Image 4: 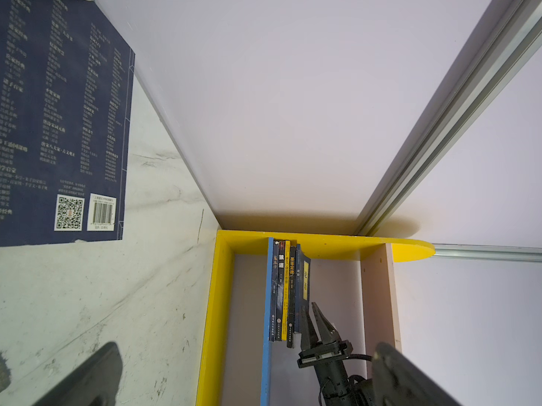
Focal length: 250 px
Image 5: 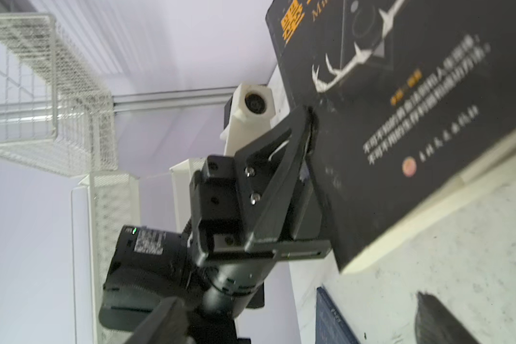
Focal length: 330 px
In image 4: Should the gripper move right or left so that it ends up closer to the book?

Left

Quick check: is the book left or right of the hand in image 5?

Right

